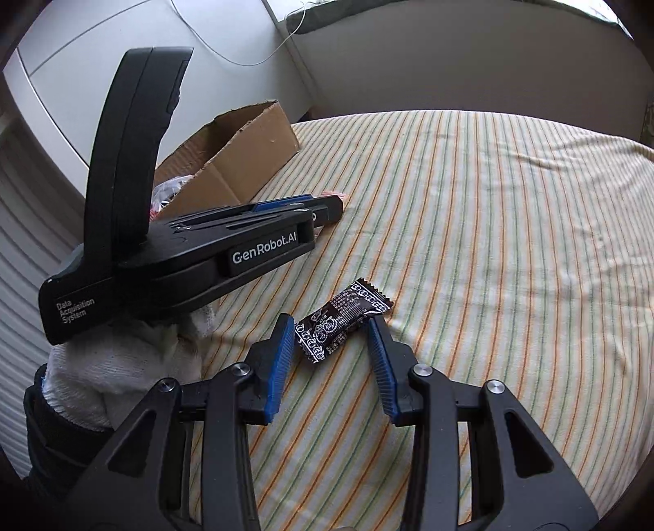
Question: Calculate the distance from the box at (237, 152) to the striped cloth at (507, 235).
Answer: 22.0 centimeters

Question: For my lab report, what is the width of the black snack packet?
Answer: 2.0 centimeters

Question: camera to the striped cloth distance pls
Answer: 12.6 centimeters

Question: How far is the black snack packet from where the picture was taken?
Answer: 12.3 centimeters

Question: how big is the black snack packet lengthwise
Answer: 4.9 centimeters

